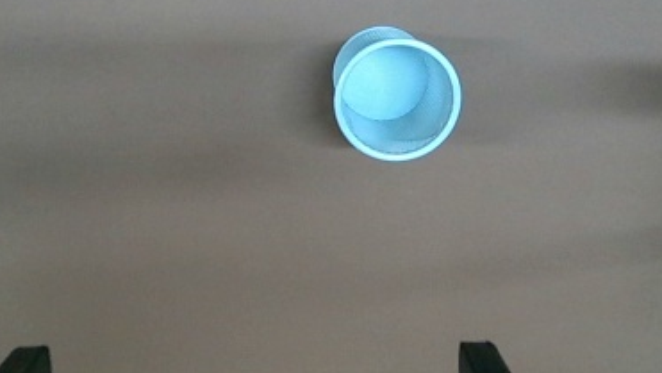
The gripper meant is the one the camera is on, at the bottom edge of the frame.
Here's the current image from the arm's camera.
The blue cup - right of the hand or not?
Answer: yes
